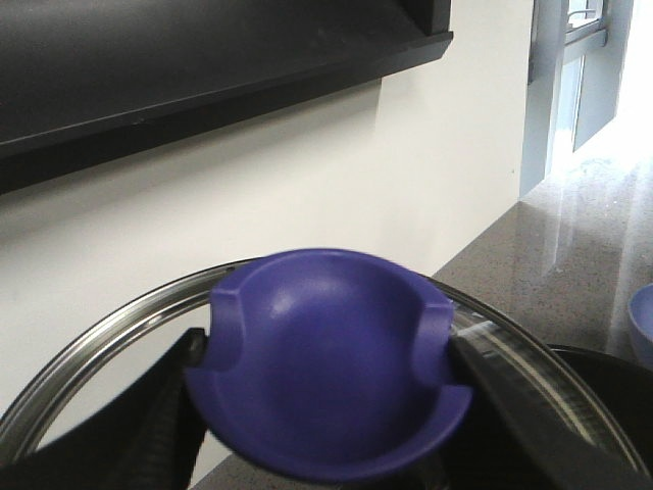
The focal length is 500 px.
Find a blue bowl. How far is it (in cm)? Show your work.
Position in the image: (322, 380)
Endpoints: (211, 329), (467, 407)
Apparent span = √((467 - 211)² + (407 - 329)²) = 268 px
True span ≈ 5.5 cm
Distance = focal length · true span / apparent span = 500 · 5.5 / 268 = 10.3 cm
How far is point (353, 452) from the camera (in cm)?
9.7
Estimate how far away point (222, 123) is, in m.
0.30
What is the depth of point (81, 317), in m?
0.32
